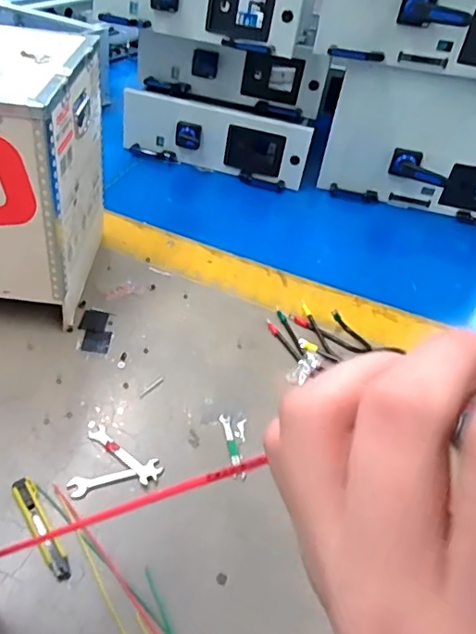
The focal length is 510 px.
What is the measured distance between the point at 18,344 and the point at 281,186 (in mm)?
927

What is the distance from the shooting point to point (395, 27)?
4.082 feet

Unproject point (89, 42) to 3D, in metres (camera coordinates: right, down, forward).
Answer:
(-0.274, -0.510, 0.898)

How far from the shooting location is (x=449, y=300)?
5.278ft

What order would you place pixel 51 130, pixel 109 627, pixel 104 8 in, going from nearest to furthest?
pixel 109 627 < pixel 51 130 < pixel 104 8

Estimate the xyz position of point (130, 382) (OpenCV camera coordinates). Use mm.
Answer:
(-201, 121, 945)

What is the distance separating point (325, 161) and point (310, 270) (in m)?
0.334

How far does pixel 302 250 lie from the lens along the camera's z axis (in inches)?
64.06

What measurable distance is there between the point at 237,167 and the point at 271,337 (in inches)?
27.68

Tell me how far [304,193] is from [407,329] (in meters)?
0.582

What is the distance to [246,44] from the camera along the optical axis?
1285mm

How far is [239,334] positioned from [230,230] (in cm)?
60.3

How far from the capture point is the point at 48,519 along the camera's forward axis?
0.740 m

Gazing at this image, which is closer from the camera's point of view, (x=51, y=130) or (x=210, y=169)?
(x=51, y=130)

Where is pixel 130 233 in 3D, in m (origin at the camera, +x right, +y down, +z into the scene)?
(-0.277, -0.214, 1.281)

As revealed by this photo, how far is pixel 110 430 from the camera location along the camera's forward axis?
2.845ft

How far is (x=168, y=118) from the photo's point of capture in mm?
1518

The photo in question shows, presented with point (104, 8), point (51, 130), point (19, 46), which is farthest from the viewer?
point (104, 8)

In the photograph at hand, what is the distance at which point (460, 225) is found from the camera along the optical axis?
1544 millimetres

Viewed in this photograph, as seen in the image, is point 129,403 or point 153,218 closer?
point 129,403

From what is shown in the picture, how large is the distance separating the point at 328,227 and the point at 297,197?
0.133 meters

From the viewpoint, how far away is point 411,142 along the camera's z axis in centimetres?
145.5
